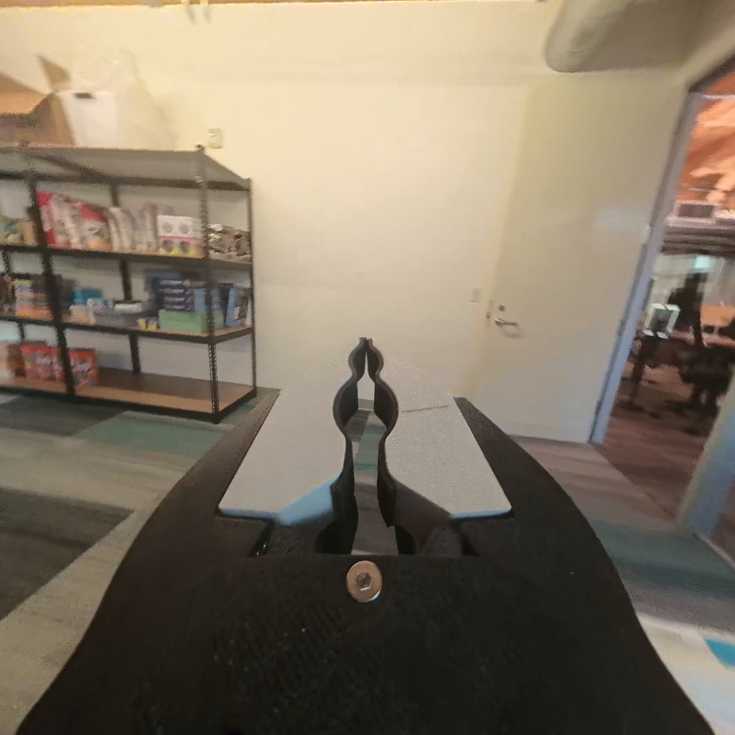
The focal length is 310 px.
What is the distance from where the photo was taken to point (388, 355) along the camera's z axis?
0.119 meters

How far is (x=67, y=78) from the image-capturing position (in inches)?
80.00

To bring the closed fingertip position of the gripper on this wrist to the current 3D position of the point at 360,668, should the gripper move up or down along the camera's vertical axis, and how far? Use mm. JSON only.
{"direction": "down", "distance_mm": 54}

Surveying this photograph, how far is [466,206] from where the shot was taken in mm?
2272

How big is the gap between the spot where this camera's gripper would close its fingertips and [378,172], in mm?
2583

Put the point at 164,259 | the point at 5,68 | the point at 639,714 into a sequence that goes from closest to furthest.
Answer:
the point at 639,714 → the point at 164,259 → the point at 5,68

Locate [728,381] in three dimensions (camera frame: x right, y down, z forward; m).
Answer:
(3.204, 0.124, 2.735)

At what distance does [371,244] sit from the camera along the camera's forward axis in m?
2.427

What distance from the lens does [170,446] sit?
6.522ft

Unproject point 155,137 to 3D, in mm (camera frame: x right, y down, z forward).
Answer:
(-1542, -1672, 2240)

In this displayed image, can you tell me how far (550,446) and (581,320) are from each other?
978 mm

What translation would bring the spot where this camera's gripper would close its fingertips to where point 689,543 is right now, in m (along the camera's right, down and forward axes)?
(1.597, 0.886, 1.375)

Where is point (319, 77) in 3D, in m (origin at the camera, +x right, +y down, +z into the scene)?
(-0.343, -2.066, 2.200)

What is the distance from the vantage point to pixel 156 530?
0.062m

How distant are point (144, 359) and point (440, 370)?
2784 mm

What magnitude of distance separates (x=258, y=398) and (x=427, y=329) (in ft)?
5.407

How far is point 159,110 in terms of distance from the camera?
2289mm

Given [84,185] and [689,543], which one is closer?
[689,543]

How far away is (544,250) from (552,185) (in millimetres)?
424

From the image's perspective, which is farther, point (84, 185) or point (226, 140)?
point (84, 185)

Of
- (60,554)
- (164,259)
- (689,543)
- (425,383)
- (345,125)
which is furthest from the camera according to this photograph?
(345,125)

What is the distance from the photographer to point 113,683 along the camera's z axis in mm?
41

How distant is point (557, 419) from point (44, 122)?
4141 millimetres

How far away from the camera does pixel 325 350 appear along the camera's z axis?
2.697m

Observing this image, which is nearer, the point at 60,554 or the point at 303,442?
the point at 303,442

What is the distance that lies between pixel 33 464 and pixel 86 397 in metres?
0.836

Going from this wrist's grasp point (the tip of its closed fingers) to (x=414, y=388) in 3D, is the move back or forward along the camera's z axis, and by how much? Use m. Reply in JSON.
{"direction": "back", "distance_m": 0.053}
